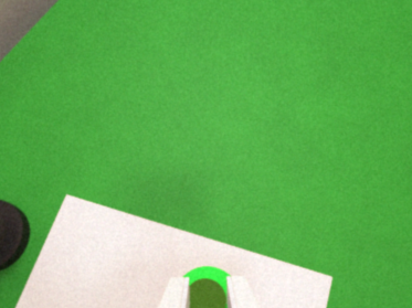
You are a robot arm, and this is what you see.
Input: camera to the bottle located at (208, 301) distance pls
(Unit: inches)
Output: About 9.3 in.
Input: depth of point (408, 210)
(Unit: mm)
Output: About 431 mm.
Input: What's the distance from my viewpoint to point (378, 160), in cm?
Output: About 45.9 cm.
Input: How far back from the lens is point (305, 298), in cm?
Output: About 39.0 cm.
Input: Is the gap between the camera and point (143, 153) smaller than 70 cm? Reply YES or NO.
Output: YES.
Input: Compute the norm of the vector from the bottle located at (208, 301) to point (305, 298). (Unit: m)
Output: About 0.202 m.
